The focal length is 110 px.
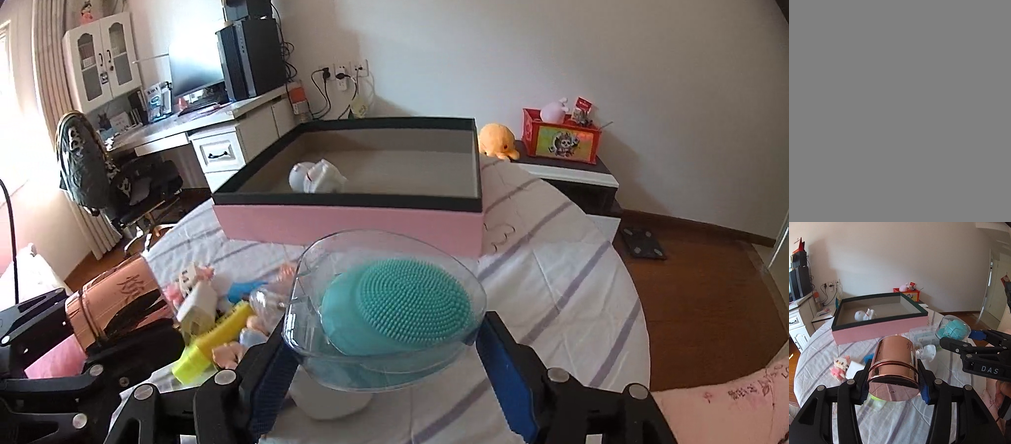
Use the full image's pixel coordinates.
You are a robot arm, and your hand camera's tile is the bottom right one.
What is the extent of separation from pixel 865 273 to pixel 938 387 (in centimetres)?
145.6

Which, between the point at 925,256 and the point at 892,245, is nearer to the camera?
the point at 892,245

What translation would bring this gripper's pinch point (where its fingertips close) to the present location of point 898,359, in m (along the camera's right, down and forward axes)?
(0.007, -0.014, -0.043)

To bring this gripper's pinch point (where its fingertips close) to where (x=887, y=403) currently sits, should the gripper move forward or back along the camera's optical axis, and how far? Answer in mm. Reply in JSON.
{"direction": "forward", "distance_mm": 19}

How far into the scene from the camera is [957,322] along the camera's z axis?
0.16 metres

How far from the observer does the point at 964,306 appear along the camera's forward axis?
7.121 ft

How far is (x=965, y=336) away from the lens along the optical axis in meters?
0.16

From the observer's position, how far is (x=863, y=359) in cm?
22.5

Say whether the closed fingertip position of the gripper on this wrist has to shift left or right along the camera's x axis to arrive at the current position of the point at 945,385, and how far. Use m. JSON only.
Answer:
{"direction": "right", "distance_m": 0.045}

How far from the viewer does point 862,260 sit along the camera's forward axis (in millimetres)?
1057

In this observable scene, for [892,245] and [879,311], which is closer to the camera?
[879,311]

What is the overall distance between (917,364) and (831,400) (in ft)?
0.29

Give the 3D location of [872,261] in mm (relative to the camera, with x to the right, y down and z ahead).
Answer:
(-346, -931, 1109)

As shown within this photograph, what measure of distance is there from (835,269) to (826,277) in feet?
0.52

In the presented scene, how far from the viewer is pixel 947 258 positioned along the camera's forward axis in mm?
1374

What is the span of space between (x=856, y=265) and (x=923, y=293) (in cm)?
113.4

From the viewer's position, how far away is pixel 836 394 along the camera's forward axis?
2.39 inches

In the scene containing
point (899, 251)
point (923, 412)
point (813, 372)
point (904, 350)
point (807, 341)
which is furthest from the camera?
point (899, 251)

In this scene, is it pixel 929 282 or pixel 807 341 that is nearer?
pixel 807 341

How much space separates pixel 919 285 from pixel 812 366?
1.68 m

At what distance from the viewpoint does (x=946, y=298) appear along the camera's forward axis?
1856 mm

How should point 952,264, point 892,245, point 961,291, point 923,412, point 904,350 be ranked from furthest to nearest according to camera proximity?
point 961,291
point 952,264
point 892,245
point 923,412
point 904,350

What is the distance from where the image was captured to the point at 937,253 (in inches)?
50.42

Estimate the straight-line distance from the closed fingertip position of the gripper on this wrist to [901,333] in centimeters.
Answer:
18.5

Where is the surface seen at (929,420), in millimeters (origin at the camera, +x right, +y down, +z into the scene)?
(52, 141, 122)

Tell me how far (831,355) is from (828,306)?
4.208 feet

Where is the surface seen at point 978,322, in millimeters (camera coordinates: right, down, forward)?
(1968, -270, 2082)
